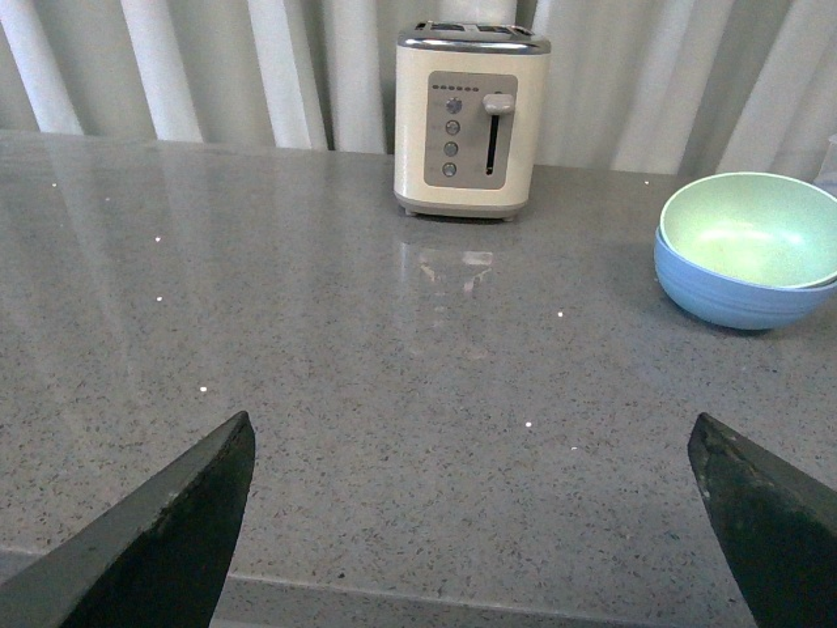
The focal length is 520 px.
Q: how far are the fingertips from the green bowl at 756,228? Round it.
Approx. 45cm.

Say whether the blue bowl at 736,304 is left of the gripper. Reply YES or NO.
NO.

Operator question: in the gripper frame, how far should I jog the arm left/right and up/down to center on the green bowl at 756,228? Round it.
28cm to the right, 8cm down.

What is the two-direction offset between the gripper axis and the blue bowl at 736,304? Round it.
23cm to the right, 11cm down.

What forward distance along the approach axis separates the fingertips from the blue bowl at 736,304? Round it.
Approx. 26cm.

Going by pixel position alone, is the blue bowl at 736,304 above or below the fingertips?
Above.

